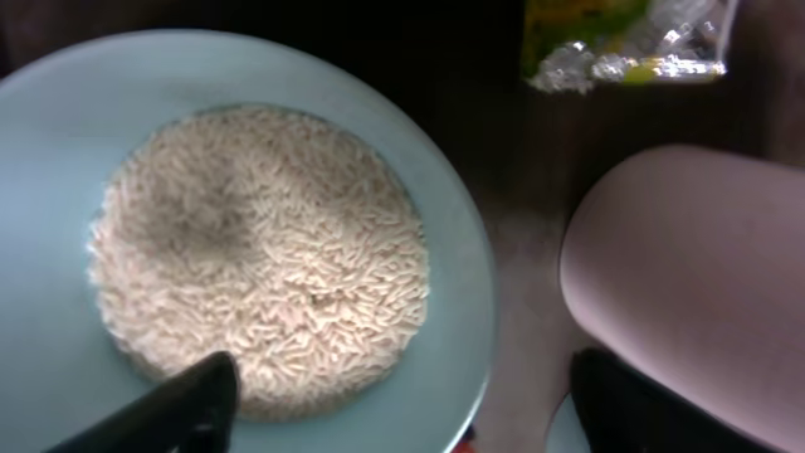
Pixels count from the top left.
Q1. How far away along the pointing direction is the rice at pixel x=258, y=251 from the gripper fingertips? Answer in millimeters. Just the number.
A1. 29

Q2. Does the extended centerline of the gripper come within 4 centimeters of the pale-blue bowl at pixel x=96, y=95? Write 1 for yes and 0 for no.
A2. 0

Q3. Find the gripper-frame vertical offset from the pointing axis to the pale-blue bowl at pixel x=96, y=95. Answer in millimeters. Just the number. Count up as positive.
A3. 60

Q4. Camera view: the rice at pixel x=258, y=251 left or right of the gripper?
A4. left

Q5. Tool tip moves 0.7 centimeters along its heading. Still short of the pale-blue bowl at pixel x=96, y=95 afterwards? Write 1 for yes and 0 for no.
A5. 1

